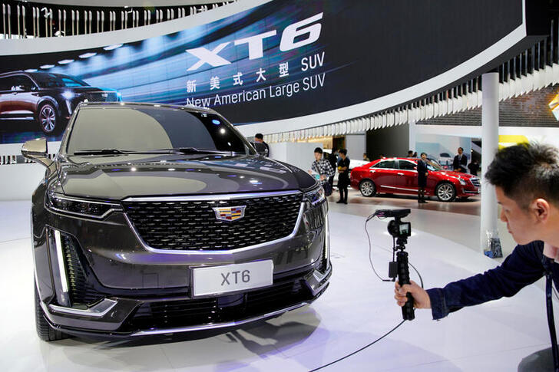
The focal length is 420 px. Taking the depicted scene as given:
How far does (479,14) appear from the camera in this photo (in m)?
3.96

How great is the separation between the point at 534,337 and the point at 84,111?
3.32 m

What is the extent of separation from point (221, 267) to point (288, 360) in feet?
2.20

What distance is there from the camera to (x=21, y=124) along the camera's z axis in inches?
490

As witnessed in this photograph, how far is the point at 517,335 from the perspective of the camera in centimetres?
245

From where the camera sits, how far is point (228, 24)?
978 centimetres

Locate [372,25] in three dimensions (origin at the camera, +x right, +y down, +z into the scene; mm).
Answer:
(1395, -2419, 6270)

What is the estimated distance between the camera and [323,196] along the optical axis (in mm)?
2518

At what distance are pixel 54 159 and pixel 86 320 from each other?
4.34 feet

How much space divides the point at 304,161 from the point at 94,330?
28.6 ft

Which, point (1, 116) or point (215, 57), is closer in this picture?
point (215, 57)

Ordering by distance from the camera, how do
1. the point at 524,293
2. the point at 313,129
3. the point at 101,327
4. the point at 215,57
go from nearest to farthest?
the point at 101,327 < the point at 524,293 < the point at 313,129 < the point at 215,57

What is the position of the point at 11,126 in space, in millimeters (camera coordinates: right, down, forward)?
(-8067, -1782, 12539)

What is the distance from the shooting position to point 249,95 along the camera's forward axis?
9.73 m

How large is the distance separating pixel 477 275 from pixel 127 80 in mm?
12171

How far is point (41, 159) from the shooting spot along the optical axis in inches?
114

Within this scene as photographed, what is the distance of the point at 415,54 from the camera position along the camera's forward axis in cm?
523

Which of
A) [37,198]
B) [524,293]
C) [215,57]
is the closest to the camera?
[37,198]

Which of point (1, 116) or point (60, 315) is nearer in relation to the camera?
point (60, 315)

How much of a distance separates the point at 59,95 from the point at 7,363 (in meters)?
11.9

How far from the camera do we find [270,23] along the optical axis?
29.0 feet

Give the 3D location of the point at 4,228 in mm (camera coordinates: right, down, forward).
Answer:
(-4209, 646, 6359)
